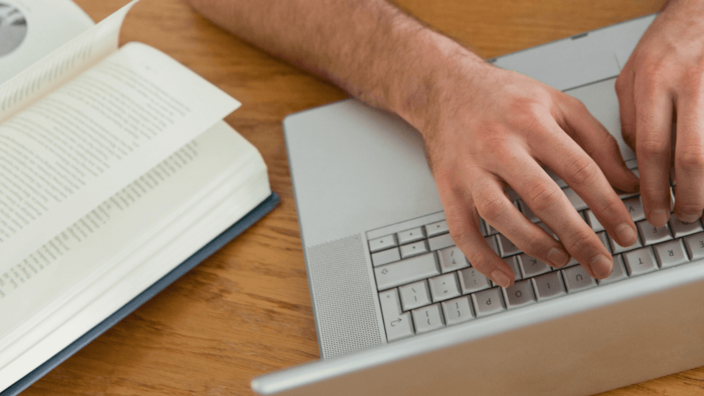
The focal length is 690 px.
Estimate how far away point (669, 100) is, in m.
0.443
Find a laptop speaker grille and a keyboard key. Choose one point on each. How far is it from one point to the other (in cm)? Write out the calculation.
Laptop speaker grille: pixel (343, 297), depth ≈ 44.8 cm
Keyboard key: pixel (406, 271), depth ≈ 44.1 cm
Gap across the image ≈ 4.4 cm
Depth gap = 44.8 − 44.1 = 0.7 cm
Total distance = √(gap across the image² + depth gap²) = √(4.4² + 0.7²) = 4.5 cm
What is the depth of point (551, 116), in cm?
45.3
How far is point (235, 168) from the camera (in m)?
0.487
